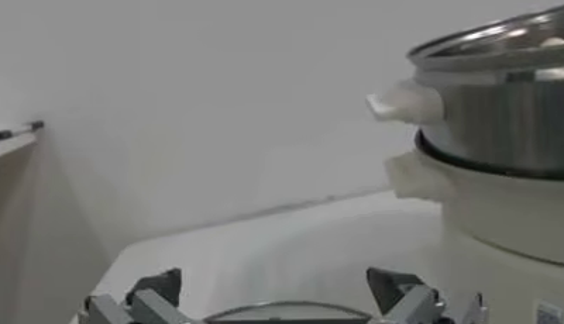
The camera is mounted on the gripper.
Prompt: Camera-to-point at (205, 181) range? Answer in a sentence.
Response: The camera's distance to the point at (205, 181) comes out to 28.1 inches.

Prompt: Distance from the point at (209, 179) to the point at (205, 181)? Answer in a sentence.
Response: Measured point to point, the point at (205, 181) and the point at (209, 179) are 0.3 inches apart.

Prompt: In three-dimensional space, how far apart are the point at (326, 79) and the point at (203, 304)? Answer in a sentence.
Response: distance from the point at (326, 79) to the point at (203, 304) is roughly 14.0 inches

